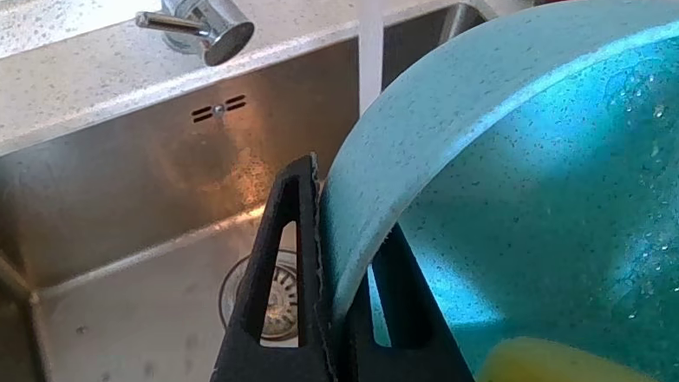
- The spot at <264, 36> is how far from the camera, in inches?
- 19.0 in
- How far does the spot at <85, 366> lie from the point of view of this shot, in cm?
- 51.0 cm
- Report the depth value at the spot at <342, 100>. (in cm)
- 56.2 cm
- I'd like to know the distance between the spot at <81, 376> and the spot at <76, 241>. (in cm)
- 12.9 cm
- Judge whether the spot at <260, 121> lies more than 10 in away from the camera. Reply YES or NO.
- YES
